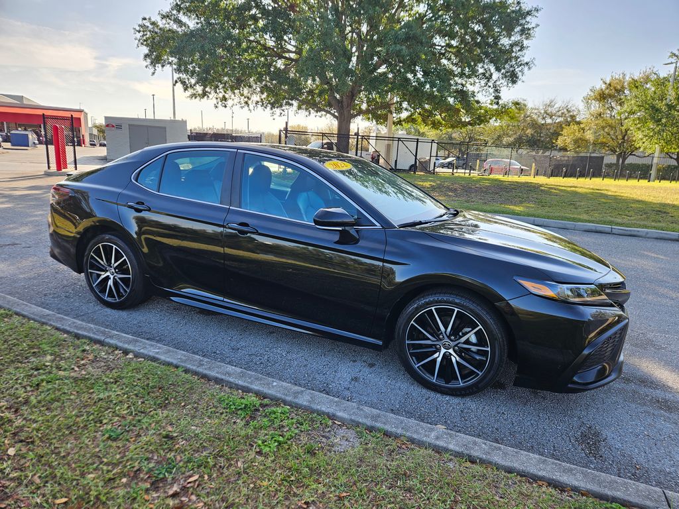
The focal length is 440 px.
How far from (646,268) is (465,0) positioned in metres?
13.2

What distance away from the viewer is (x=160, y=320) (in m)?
4.11

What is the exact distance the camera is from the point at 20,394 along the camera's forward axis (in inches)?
103

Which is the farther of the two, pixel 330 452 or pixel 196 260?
pixel 196 260

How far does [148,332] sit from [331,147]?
78.5 ft

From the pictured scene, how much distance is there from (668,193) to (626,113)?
21.8 meters

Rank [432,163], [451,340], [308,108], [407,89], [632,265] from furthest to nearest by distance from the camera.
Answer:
[432,163]
[308,108]
[407,89]
[632,265]
[451,340]

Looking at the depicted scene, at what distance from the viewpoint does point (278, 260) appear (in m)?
3.39

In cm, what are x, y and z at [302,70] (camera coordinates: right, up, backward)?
(-134, 656, -1584)

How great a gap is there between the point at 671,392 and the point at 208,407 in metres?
3.26

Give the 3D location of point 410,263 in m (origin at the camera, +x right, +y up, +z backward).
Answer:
(0.49, -0.06, -3.06)

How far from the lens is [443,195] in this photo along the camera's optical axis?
1476cm

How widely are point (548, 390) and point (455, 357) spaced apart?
1.98ft

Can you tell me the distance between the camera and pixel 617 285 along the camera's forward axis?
3.08 m

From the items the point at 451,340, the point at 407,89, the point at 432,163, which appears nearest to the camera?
the point at 451,340

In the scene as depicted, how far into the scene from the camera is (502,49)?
1800 cm

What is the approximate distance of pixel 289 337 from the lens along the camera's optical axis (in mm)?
3926

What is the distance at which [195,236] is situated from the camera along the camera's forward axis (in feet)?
12.1

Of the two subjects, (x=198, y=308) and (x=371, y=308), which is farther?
(x=198, y=308)

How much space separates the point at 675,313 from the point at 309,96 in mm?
18100

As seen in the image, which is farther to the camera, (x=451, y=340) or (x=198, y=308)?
(x=198, y=308)

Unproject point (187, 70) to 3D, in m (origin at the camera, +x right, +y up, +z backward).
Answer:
(-6.34, 7.70, -18.59)

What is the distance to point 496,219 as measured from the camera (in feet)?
13.8
